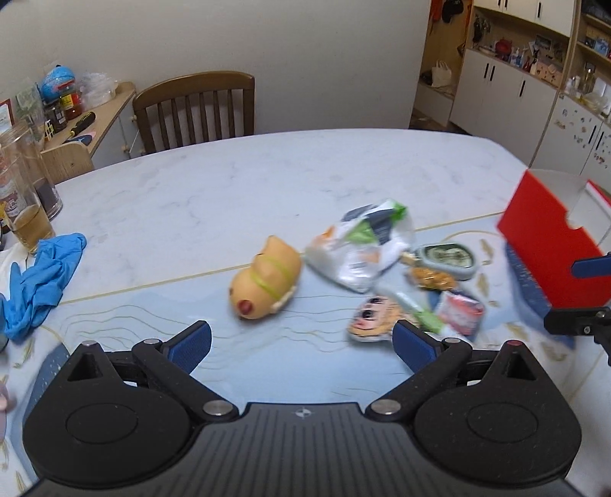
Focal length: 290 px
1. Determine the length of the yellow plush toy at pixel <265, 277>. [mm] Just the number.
77
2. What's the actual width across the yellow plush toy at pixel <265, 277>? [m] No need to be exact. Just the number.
0.04
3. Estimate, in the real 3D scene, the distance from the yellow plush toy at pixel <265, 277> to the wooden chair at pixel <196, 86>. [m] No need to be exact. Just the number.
0.94
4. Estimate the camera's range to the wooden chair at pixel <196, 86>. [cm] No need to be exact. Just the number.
84
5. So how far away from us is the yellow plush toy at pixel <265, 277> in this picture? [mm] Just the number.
234
